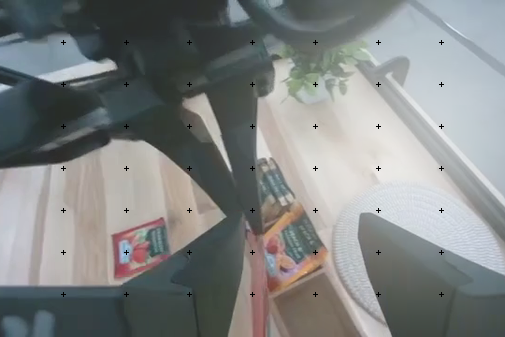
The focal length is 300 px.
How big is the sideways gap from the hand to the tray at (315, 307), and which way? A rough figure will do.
Right by 4 cm.
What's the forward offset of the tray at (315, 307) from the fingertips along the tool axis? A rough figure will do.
17 cm.
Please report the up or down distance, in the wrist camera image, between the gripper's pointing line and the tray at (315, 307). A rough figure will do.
Down by 21 cm.
